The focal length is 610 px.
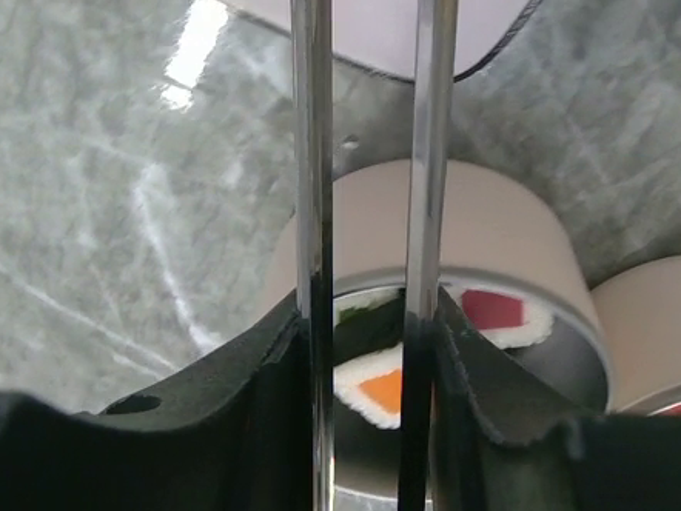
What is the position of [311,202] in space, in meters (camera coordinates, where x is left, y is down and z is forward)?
(0.005, -0.010, 0.117)

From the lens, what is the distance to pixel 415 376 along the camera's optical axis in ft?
0.361

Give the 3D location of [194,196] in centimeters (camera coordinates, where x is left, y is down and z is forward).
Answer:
(5.2, -2.2, 22.2)

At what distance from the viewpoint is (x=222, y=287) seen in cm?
25.2

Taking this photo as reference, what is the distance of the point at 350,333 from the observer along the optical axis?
206 millimetres

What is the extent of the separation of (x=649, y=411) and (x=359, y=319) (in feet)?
0.318

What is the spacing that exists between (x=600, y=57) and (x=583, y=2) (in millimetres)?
19

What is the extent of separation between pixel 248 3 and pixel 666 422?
0.447 ft

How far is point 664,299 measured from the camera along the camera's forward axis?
203 mm

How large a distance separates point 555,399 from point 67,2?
6.84 inches

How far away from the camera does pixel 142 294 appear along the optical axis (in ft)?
0.848

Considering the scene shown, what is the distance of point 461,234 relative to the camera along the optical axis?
16.3cm

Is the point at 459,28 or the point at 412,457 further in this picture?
the point at 459,28

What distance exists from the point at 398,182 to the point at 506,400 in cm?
11.7

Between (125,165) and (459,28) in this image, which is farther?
(125,165)

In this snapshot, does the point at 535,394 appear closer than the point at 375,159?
Yes

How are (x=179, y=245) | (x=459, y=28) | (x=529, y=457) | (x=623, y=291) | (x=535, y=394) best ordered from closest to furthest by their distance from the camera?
(x=529, y=457) < (x=535, y=394) < (x=459, y=28) < (x=623, y=291) < (x=179, y=245)

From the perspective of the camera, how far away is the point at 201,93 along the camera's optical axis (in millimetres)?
194

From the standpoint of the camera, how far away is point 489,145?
197mm

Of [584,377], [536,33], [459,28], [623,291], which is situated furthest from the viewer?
[623,291]

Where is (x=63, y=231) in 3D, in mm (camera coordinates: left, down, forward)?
(104, -9, 239)

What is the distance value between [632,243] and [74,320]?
0.234m

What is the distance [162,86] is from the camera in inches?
7.62
